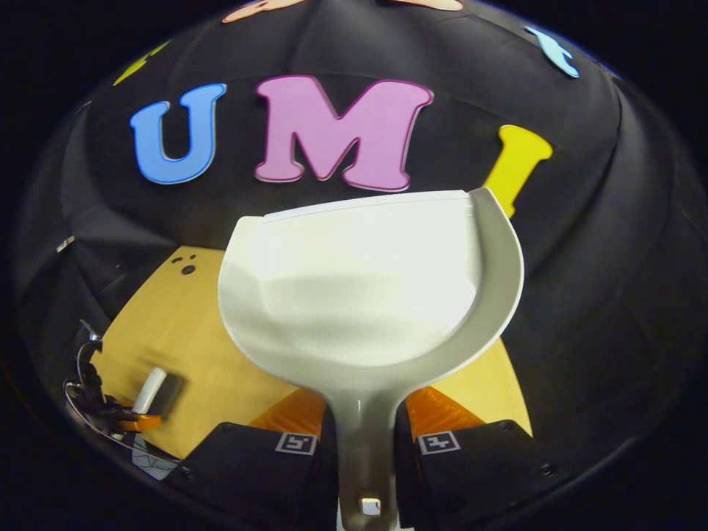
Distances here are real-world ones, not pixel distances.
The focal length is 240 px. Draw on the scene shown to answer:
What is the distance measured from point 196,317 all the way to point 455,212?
509mm

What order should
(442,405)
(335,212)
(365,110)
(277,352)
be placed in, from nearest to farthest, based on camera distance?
(442,405) < (277,352) < (335,212) < (365,110)

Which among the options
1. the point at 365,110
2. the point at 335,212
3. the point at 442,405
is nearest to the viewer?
the point at 442,405

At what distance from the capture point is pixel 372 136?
32.2 centimetres

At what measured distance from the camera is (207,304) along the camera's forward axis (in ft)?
1.46

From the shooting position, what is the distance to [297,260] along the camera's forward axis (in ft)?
0.61

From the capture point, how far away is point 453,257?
0.519 ft

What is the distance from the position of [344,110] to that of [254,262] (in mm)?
296

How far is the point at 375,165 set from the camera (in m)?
0.36

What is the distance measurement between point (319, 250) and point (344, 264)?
2.5 centimetres

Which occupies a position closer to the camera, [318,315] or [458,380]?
[318,315]

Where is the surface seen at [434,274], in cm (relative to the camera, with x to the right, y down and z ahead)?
(5.6, 0.7, 15.7)

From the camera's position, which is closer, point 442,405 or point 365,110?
point 442,405

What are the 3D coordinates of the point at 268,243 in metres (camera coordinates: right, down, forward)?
(-0.076, -0.022, 0.197)

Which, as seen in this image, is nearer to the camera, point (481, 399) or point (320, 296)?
point (320, 296)

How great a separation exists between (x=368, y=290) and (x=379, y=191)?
0.29m

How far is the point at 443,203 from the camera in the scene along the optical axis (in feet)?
0.57

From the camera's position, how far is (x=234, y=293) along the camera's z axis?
0.16m

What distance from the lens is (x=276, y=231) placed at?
0.650ft

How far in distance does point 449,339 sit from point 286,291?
12.6cm

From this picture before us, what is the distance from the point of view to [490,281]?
0.453 ft

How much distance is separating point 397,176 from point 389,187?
0.091 feet

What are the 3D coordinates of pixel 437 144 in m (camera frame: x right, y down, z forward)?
(0.129, -0.217, 0.310)
